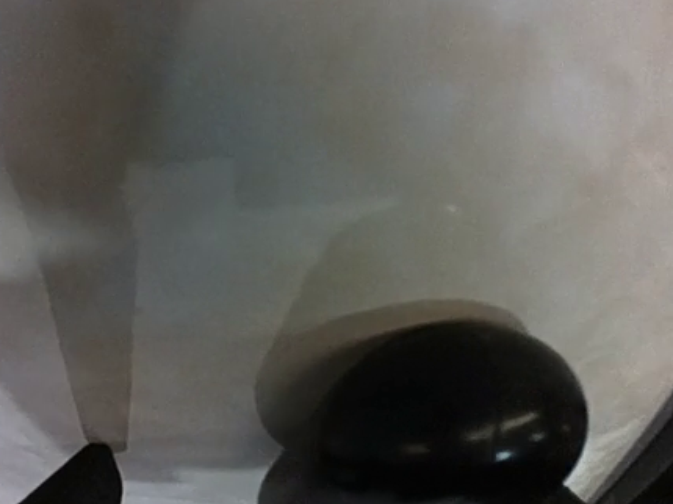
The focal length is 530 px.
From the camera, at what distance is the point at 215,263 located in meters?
0.057

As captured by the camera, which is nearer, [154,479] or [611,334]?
[611,334]

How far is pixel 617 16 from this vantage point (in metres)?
0.040

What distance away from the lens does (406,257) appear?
60mm

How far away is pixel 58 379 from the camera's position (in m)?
0.073

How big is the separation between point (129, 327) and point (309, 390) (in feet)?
0.098

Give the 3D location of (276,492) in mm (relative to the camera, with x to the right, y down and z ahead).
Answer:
(-11, 45, 93)

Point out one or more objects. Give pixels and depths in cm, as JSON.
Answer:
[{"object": "glossy black case", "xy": [451, 407], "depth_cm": 6.7}, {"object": "table", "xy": [428, 24], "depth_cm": 4.0}]

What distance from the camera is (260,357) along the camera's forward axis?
0.072m

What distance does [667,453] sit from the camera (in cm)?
12.4

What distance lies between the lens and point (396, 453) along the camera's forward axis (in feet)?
0.228

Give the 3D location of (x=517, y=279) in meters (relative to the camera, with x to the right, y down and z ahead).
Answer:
(0.023, 0.004, 0.066)

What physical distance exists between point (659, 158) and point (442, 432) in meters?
0.044

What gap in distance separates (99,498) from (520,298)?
7.9 centimetres

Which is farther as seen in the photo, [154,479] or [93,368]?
[154,479]

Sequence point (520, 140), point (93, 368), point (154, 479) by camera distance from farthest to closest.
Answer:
point (154, 479) > point (93, 368) > point (520, 140)

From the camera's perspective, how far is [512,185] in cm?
5.4

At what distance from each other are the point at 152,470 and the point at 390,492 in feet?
0.183
